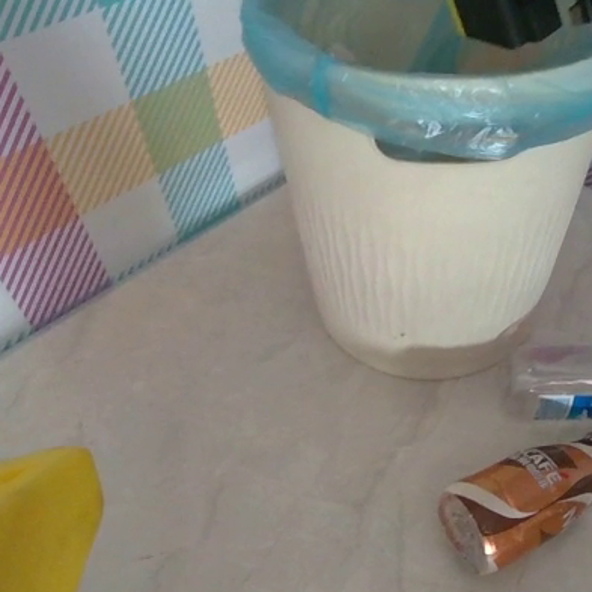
Along the approach direction, how far must the gripper still advance to reach the bin near (428, 253)?
around 11.5 inches
Along the approach direction, how far must the gripper still advance to reach the brown bottle near (541, 497)?
around 8.3 inches
how much do i slide the jaws over and up or down so they're lined up on the brown bottle near (541, 497)
right 4.3 inches, down 9.5 inches
For alignment with the bin near (428, 253), what lateral step should the arm take?
right 1.4 inches
